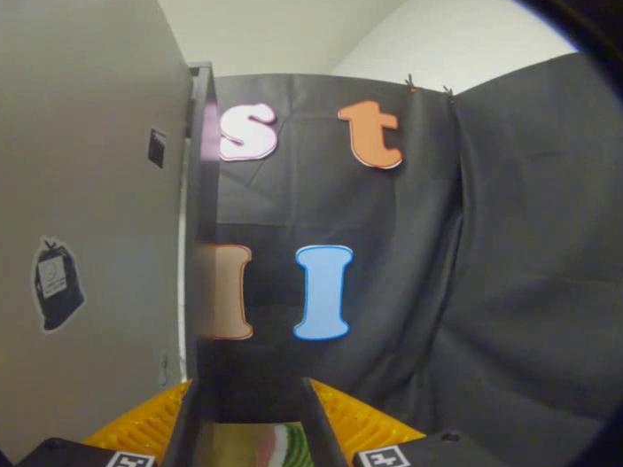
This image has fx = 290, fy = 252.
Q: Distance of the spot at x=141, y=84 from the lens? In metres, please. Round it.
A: 0.20
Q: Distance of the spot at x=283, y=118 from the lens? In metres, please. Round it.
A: 0.83
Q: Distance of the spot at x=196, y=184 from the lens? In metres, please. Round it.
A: 0.33
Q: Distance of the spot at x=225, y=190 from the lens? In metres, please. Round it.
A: 0.80
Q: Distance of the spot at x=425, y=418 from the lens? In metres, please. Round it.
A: 0.75
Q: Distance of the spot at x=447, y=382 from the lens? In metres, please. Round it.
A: 0.73
